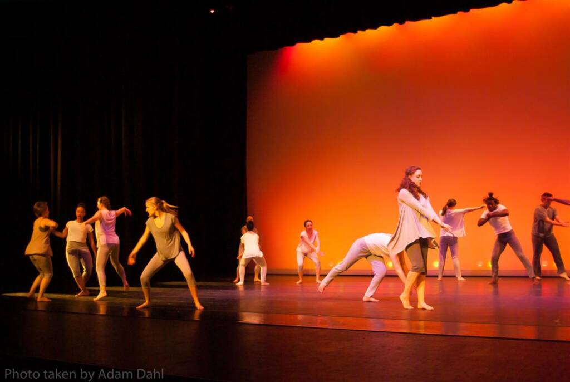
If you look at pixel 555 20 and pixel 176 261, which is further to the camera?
pixel 555 20

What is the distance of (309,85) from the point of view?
15.5 metres

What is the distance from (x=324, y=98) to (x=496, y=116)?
418 centimetres

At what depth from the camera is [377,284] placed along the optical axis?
8406 mm

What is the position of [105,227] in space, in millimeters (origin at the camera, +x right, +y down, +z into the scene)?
(-3101, 630, 10508)

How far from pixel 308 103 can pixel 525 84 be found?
5.17 meters

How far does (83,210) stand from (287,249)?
21.3ft

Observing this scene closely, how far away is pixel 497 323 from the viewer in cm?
604

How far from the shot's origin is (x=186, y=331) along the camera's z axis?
5.93m

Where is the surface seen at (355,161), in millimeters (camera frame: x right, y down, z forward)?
(1730, -712, 14828)

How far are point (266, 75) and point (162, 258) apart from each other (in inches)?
359

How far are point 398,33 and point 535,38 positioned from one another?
3.02 meters

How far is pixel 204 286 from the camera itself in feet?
40.6

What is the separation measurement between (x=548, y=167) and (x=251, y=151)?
7.36m

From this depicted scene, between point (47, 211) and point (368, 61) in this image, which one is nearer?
point (47, 211)

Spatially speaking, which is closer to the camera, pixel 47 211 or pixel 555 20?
pixel 47 211

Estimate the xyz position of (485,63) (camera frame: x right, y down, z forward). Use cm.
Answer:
(444, -284, 1350)

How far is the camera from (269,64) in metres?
16.1

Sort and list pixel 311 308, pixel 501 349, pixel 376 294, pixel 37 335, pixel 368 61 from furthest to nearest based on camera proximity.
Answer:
pixel 368 61 → pixel 376 294 → pixel 311 308 → pixel 37 335 → pixel 501 349

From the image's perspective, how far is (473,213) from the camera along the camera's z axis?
44.8 feet

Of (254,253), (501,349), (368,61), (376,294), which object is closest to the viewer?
(501,349)

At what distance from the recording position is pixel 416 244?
723cm

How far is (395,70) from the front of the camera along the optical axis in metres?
14.4
